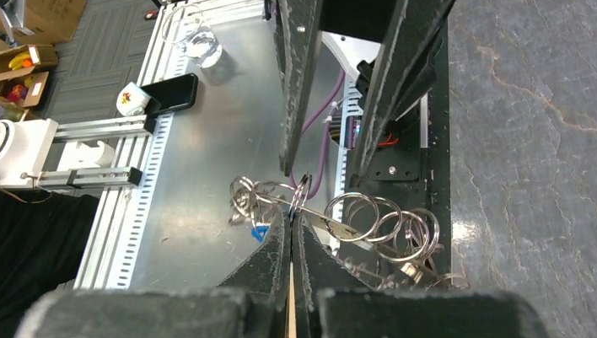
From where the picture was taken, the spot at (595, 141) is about 44.1 cm away.
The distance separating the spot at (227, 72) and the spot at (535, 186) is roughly 54.3 cm.
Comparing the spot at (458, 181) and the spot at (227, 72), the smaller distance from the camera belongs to the spot at (458, 181).
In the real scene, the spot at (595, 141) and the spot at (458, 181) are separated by 16.4 cm, point to point.
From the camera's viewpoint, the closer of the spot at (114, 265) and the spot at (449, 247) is the spot at (449, 247).
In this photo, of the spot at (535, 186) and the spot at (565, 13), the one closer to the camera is the spot at (535, 186).
